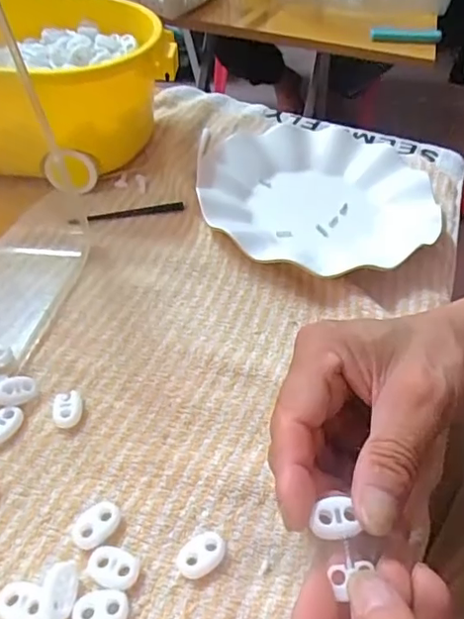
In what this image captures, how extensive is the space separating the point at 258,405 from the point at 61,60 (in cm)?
31.0

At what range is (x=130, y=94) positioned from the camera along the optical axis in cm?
40.6

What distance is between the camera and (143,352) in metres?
0.341

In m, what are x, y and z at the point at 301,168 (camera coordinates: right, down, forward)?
(0.060, -0.122, 0.467)

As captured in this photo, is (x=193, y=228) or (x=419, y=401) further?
(x=193, y=228)

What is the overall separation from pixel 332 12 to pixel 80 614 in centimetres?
79.7

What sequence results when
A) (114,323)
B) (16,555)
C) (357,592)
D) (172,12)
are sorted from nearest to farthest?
(357,592) < (16,555) < (114,323) < (172,12)

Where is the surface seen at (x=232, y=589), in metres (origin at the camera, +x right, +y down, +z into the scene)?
(0.001, 0.122, 0.254)

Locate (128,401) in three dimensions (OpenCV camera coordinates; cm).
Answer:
(-5.8, 5.1, 31.7)

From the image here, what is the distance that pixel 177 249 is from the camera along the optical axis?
40.0 centimetres

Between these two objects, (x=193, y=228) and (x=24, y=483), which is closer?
(x=24, y=483)

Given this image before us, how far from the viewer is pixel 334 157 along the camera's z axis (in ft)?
1.561

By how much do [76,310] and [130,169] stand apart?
147 mm

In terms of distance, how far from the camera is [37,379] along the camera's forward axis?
32.5cm

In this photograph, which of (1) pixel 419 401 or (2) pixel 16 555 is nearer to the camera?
(1) pixel 419 401

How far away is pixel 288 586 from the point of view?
0.838 feet

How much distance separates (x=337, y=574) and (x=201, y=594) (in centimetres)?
6.9

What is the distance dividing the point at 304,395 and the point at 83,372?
145 millimetres

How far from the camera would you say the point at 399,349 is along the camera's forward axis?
0.813ft

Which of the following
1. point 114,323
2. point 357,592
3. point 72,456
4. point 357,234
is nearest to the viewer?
point 357,592

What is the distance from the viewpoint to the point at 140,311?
14.20 inches

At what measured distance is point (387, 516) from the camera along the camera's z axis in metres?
0.217
